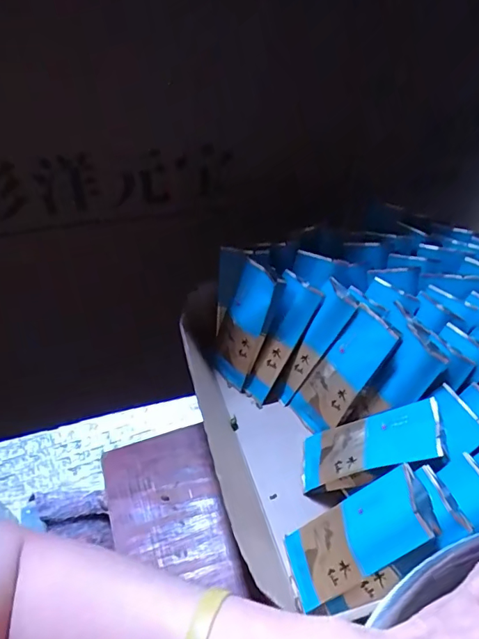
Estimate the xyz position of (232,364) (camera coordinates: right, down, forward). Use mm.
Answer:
(-7, 46, 480)

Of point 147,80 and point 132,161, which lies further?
point 132,161

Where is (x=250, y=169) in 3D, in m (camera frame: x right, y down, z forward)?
(0.012, -0.161, 0.503)

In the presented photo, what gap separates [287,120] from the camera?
45.2cm

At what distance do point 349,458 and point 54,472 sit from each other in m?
0.903

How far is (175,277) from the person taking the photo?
581 millimetres

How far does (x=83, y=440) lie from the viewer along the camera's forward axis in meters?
1.118

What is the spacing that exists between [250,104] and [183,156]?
0.103m

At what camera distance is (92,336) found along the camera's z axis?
65.4 cm

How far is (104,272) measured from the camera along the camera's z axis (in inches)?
22.06

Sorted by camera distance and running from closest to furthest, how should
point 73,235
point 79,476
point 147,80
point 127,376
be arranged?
1. point 147,80
2. point 73,235
3. point 127,376
4. point 79,476

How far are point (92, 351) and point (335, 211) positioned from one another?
1.283 feet

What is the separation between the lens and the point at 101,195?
0.497 meters

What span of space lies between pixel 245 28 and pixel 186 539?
383mm

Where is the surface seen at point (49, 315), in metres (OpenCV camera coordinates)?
(-0.246, -0.005, 0.606)

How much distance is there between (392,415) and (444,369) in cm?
5.8

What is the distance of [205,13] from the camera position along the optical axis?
0.235 meters

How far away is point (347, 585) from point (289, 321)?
0.225 metres

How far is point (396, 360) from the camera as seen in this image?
0.407 m

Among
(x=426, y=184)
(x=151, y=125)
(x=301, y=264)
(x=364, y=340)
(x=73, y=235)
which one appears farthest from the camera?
(x=426, y=184)

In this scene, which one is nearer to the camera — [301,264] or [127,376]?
[301,264]

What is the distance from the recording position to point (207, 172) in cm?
50.5
